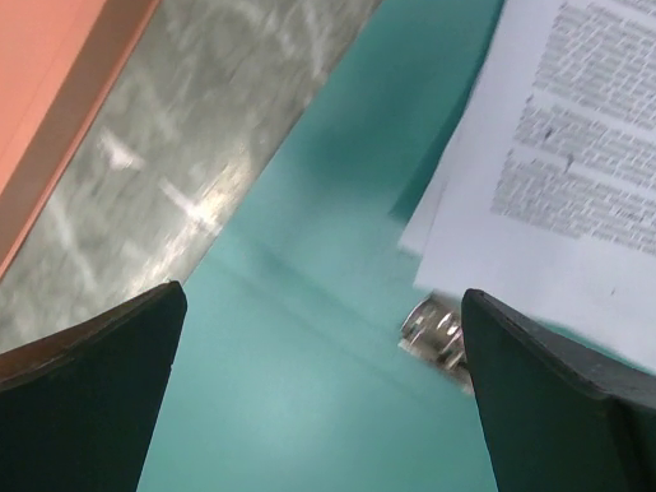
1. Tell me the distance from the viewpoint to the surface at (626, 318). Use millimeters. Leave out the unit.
261
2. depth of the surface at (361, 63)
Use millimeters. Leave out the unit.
234
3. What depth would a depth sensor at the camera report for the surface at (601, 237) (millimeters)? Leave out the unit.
250
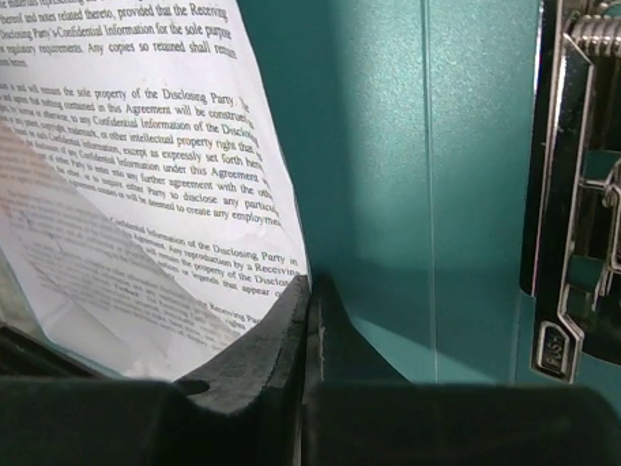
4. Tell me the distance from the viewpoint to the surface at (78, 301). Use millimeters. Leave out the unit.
252
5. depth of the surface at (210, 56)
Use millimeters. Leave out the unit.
127
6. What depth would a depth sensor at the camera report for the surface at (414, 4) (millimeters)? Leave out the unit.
96
